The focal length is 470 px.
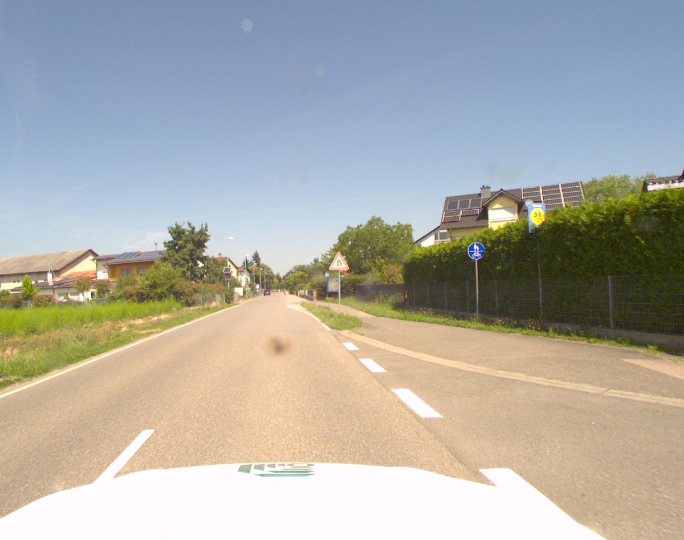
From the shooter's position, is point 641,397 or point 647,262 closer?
point 641,397

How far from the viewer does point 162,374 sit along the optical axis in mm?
8170

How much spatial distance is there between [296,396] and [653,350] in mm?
8052

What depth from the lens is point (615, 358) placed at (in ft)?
32.5

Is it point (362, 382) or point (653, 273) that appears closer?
point (362, 382)

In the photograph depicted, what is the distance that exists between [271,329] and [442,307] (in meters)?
9.49

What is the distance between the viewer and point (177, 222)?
55.4 m

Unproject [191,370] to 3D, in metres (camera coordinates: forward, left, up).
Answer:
(8.48, 2.88, -1.88)

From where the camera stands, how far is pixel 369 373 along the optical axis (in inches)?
333

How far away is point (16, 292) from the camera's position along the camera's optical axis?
207ft

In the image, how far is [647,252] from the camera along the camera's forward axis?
36.6ft

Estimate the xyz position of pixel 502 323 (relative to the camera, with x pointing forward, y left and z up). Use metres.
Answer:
(15.67, -4.82, -1.66)

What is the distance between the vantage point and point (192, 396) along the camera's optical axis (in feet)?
21.3

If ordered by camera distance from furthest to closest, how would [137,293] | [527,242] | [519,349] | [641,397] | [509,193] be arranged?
[509,193], [137,293], [527,242], [519,349], [641,397]

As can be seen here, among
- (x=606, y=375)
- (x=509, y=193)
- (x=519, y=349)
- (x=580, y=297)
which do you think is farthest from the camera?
(x=509, y=193)

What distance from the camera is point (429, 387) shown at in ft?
23.9

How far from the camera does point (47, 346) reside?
12.1 meters

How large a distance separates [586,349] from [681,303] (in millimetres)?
1930

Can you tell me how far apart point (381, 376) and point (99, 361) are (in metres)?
6.62

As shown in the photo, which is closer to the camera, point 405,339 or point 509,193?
point 405,339

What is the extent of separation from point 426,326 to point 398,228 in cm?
4195

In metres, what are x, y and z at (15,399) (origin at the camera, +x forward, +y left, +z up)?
(6.43, 4.99, -1.94)

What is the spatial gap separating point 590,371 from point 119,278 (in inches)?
2355
